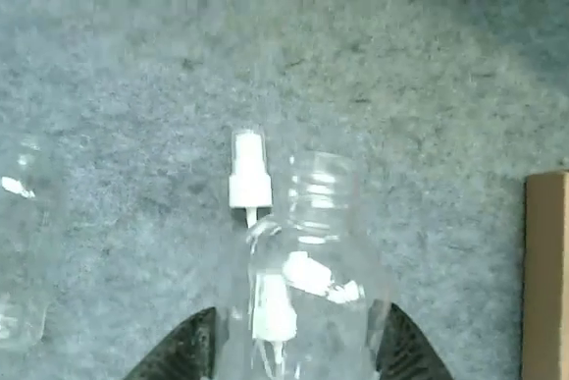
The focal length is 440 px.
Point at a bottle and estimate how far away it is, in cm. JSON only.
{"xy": [24, 196], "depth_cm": 24.7}
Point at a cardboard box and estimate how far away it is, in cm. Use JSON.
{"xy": [566, 348], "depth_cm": 21.7}
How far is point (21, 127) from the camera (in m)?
0.243
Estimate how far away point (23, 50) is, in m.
0.239
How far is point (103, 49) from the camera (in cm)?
23.9
